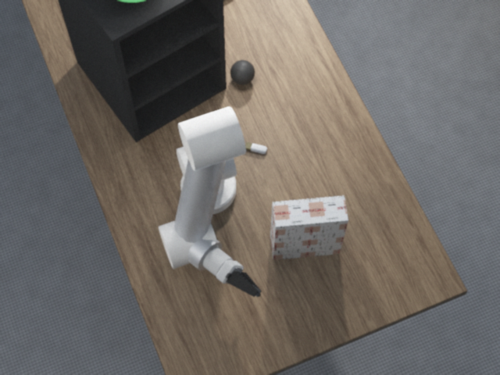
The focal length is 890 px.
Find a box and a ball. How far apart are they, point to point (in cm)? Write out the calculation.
Box: pixel (308, 227), depth ≈ 201.4 cm
Ball: pixel (242, 72), depth ≈ 234.0 cm
Difference across the image ≈ 42.4 cm
Depth difference = 234.0 - 201.4 = 32.6 cm
Total distance = √(difference across the image² + depth difference²) = √(42.4² + 32.6²) = 53.5 cm
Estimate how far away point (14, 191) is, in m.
3.154
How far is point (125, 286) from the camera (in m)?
3.006
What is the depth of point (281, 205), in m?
2.014
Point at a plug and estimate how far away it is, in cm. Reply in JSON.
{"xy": [256, 148], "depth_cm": 229.7}
